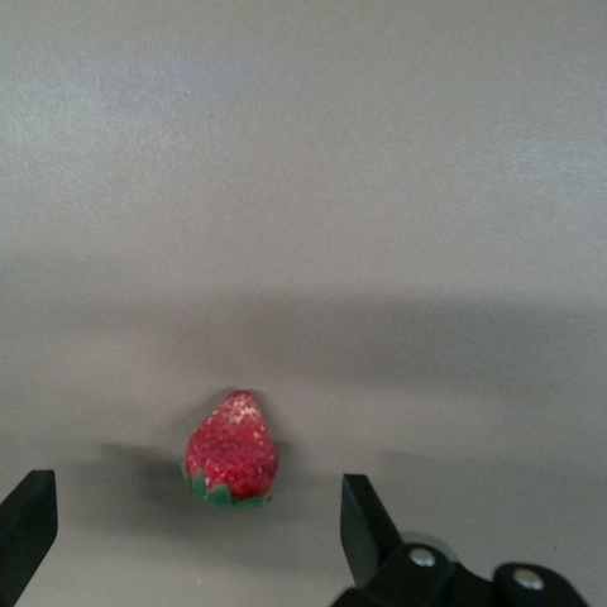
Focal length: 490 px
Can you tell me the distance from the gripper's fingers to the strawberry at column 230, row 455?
20 millimetres

